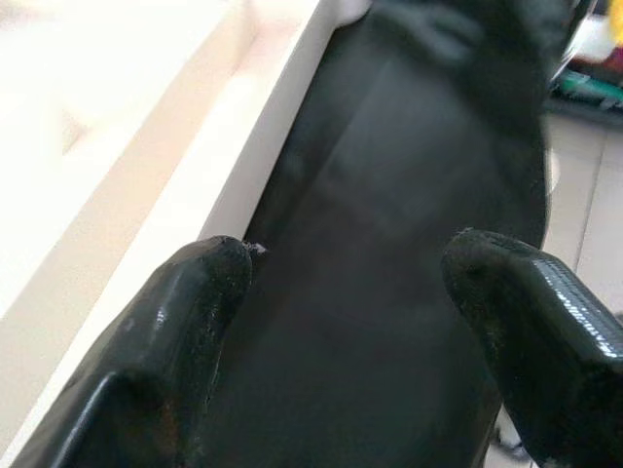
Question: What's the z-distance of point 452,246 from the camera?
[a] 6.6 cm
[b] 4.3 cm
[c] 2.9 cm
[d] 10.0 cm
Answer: d

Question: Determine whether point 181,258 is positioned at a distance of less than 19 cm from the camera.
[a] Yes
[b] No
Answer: a

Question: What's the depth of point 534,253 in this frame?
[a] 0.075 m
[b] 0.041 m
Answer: a

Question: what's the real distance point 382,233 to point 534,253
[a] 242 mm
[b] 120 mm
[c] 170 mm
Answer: b

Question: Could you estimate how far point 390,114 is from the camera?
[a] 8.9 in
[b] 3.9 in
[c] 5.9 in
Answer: a

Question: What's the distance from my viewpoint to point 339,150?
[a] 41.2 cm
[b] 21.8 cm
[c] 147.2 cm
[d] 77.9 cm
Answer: b

